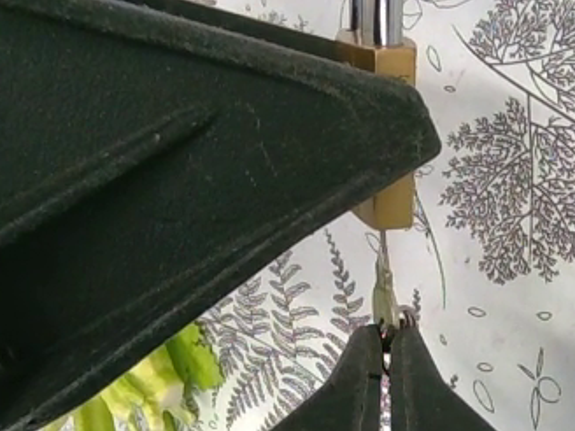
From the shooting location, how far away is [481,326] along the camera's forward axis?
0.19m

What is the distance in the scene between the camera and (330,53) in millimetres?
139

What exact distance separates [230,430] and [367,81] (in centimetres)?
20.3

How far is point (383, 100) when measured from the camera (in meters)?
0.10

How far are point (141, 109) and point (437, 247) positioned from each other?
12.1cm

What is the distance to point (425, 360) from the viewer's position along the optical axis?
0.390 feet

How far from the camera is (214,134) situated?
0.338 feet

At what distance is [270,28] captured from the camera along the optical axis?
142 millimetres

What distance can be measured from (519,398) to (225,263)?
0.11 m

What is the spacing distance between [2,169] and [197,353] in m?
0.20

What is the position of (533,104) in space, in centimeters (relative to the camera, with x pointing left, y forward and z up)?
(-6.5, 17.6, 3.0)

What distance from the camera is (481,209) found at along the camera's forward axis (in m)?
0.19

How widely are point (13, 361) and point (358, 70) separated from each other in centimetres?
6.5

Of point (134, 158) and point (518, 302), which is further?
point (518, 302)

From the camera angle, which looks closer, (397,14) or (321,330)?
(397,14)

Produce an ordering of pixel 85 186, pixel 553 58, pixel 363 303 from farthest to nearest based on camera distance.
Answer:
pixel 363 303
pixel 553 58
pixel 85 186

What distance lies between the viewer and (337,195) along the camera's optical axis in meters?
0.11

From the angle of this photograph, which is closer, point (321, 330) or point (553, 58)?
point (553, 58)

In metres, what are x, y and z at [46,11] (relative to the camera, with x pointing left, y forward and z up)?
(0.029, 0.090, 0.025)

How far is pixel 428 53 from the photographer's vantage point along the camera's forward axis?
203 mm

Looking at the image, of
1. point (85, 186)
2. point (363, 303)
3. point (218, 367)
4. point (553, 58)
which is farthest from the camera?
point (218, 367)

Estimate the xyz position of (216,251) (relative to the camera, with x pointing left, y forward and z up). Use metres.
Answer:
(0.011, 0.108, -0.006)

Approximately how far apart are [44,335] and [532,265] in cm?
12.1
